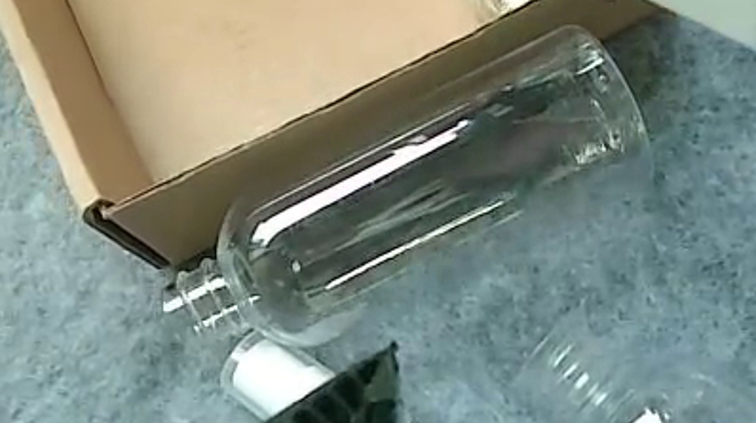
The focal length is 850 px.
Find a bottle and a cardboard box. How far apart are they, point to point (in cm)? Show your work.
Bottle: at (549, 112), depth ≈ 18.8 cm
Cardboard box: at (228, 4), depth ≈ 24.0 cm
Offset in the image plane ≈ 9.0 cm
Depth offset = 24.0 - 18.8 = 5.2 cm
Total distance = √(offset in the image plane² + depth offset²) = √(9.0² + 5.2²) = 10.4 cm
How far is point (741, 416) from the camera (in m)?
0.190
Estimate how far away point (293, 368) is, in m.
0.194
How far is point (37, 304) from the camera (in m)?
0.222
